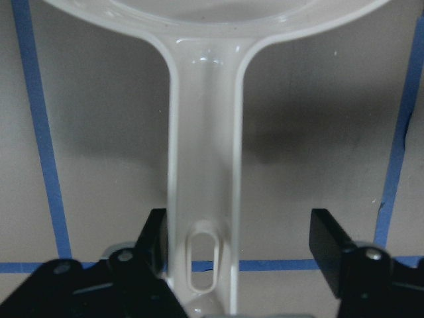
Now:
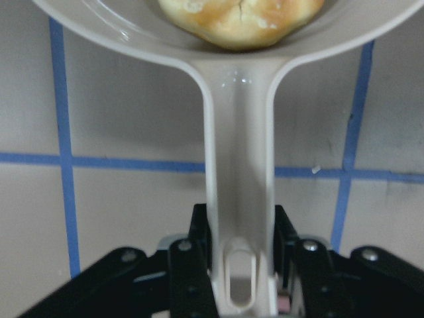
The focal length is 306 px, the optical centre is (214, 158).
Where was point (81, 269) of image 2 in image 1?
out of view
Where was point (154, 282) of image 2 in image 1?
on the gripper
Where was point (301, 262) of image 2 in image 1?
on the gripper
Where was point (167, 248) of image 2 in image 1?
on the gripper
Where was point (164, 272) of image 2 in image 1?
on the gripper
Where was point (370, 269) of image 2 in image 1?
on the gripper
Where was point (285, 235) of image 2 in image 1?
on the gripper
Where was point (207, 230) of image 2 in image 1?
on the gripper
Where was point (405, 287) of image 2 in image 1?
on the gripper
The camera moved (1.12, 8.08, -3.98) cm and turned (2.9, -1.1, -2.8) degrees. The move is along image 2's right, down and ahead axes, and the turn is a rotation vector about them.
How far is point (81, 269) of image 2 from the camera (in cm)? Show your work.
Match in image 1: out of view, so can't triangulate
Depth ≈ 27.7 cm
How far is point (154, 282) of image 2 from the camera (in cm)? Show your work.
Match in image 1: it moves with the camera, so can't triangulate
Depth ≈ 10.1 cm
